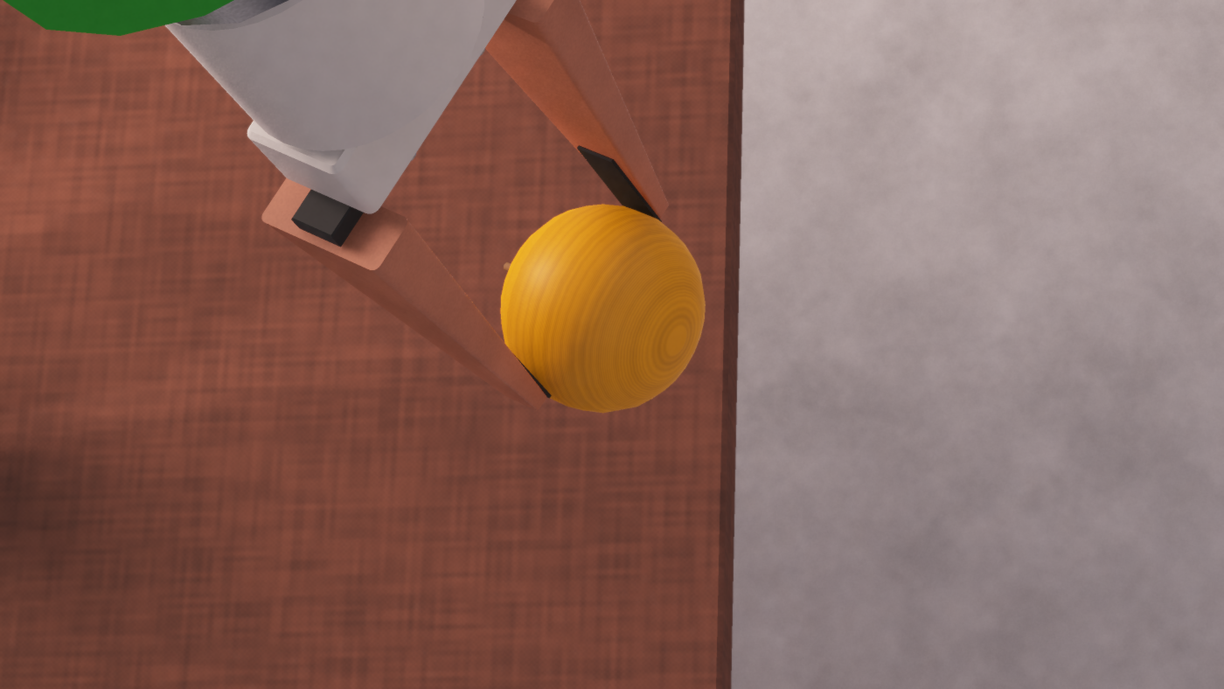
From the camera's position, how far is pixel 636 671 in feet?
4.132

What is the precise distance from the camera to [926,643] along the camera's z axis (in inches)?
82.25

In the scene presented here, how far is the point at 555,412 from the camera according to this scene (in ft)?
4.280

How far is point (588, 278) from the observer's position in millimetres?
963

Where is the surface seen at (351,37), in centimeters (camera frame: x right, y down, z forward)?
(-6.3, -7.5, 82.1)

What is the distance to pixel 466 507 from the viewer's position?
1295 mm

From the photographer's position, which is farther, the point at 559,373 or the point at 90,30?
the point at 559,373

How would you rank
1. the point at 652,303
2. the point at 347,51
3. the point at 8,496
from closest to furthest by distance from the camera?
the point at 347,51, the point at 652,303, the point at 8,496

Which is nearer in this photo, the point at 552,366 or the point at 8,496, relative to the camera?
the point at 552,366

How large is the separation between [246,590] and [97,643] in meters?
0.061

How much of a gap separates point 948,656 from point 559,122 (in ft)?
3.833

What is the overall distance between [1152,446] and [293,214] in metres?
1.293

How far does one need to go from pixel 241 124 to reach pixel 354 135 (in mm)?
533

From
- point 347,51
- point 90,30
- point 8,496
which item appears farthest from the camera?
point 8,496

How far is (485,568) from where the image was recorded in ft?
4.214

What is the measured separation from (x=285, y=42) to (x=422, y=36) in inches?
1.52

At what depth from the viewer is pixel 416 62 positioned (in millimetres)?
839

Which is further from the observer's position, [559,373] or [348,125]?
[559,373]

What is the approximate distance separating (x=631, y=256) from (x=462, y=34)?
136 millimetres

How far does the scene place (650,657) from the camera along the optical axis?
1261 millimetres

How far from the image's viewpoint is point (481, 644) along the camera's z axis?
50.12 inches

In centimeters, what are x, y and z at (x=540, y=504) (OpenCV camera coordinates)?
(-2.7, 6.1, 129.1)

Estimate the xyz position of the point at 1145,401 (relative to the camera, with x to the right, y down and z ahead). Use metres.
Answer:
(0.336, 0.036, 2.127)
